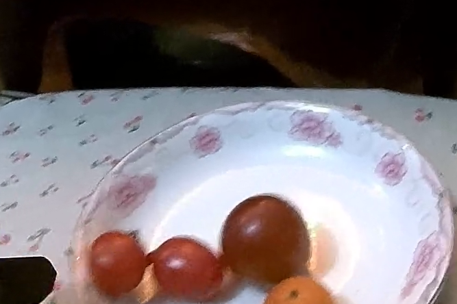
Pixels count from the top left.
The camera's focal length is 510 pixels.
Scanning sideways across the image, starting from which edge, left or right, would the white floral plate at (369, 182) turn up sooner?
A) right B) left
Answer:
A
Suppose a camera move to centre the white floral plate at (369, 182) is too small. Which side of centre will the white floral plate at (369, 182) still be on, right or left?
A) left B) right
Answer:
B
